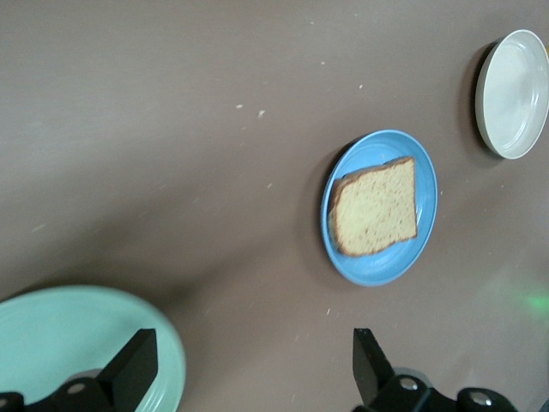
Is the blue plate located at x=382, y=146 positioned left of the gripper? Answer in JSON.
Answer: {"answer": false}
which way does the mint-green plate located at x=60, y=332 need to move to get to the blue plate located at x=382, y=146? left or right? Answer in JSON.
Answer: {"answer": "right"}
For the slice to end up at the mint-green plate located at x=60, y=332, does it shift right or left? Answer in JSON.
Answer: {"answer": "left"}
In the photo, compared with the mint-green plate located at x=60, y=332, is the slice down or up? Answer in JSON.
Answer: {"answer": "up"}
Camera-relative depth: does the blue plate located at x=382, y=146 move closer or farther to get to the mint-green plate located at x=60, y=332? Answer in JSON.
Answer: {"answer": "closer"}
